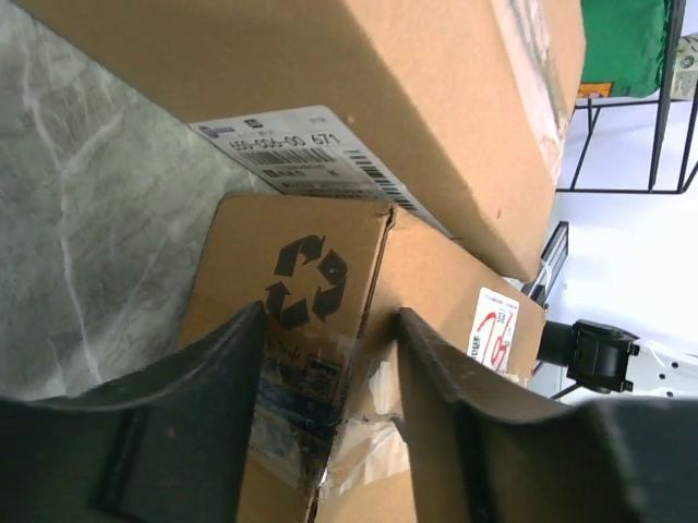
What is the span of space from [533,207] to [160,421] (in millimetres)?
205

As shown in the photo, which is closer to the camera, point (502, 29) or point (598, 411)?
point (598, 411)

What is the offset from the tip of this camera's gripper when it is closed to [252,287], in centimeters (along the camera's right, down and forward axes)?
(-3.0, -0.9, 1.3)

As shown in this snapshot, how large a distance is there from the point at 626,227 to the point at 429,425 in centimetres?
84.9

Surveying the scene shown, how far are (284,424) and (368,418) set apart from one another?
27mm

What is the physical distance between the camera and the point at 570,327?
0.604 meters

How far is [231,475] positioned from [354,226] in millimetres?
80

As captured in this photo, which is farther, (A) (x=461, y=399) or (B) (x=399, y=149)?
(B) (x=399, y=149)

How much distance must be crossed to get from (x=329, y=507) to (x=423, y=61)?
0.435ft

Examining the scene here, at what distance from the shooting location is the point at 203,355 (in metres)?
0.096

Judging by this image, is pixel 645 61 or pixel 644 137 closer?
pixel 645 61

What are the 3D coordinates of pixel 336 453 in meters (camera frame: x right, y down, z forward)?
(-0.003, 0.057, 0.129)

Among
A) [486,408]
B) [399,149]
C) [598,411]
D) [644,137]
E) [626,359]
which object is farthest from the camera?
[644,137]

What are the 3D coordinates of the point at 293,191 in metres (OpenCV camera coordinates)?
(-0.026, -0.036, 0.208)

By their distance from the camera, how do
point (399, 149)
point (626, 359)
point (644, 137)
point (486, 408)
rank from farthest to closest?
point (644, 137) → point (626, 359) → point (399, 149) → point (486, 408)

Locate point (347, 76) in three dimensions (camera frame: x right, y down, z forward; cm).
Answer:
(0.0, -4.8, 10.8)

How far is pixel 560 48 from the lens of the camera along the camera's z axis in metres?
0.219

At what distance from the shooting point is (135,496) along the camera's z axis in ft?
0.206

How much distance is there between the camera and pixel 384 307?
5.49 inches

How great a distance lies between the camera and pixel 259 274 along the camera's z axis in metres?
0.161

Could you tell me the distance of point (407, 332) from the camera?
0.382 feet

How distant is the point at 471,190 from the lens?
15.3cm

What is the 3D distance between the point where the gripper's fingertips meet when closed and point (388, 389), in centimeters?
3.3

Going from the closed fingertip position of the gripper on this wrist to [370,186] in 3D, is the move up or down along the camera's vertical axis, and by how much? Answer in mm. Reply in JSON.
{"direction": "up", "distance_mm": 48}

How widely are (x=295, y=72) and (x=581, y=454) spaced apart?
107 millimetres

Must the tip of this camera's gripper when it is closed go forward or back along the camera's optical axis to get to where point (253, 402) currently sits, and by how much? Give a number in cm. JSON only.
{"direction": "back", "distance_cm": 2.4}

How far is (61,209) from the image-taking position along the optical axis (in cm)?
14.2
